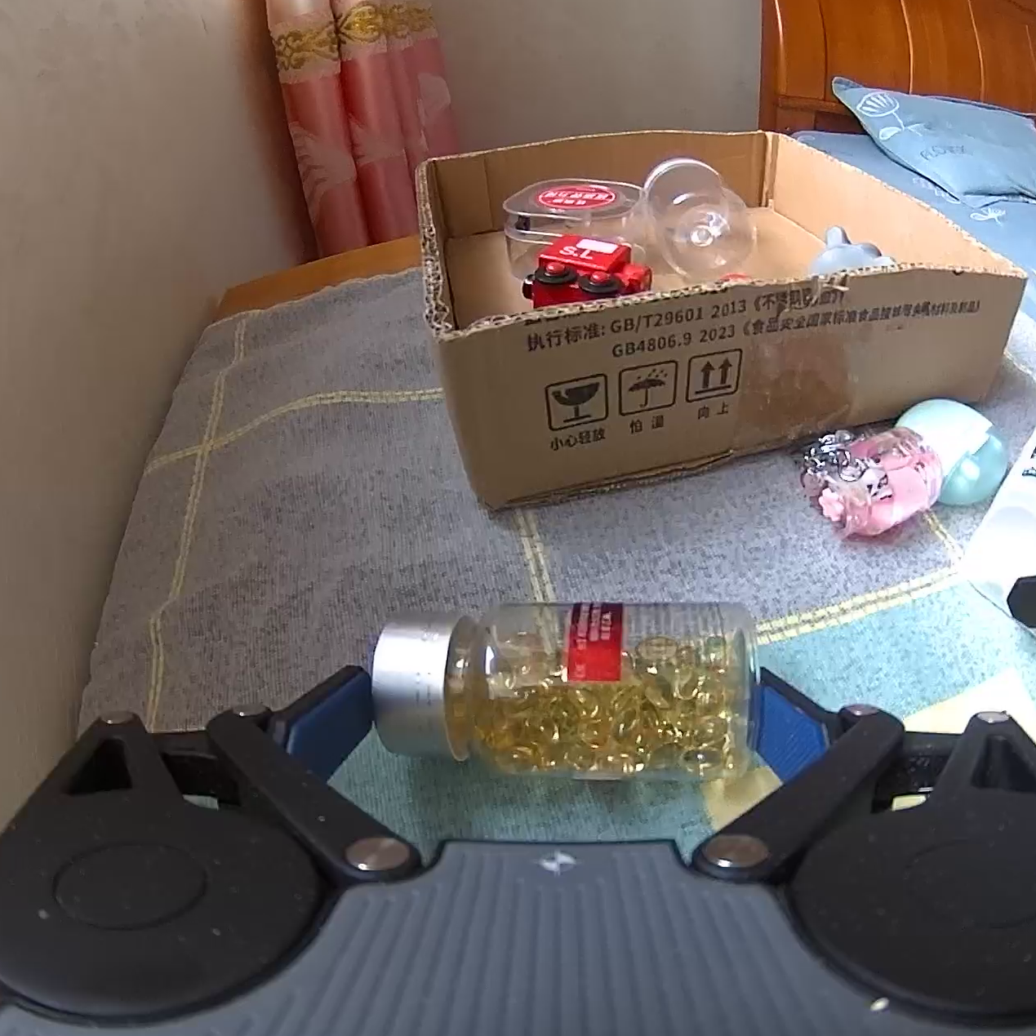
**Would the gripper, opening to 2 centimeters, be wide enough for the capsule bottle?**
Nope

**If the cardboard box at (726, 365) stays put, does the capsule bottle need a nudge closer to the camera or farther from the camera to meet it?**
farther

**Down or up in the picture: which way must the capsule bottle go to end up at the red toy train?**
up

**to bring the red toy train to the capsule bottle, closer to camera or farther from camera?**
closer

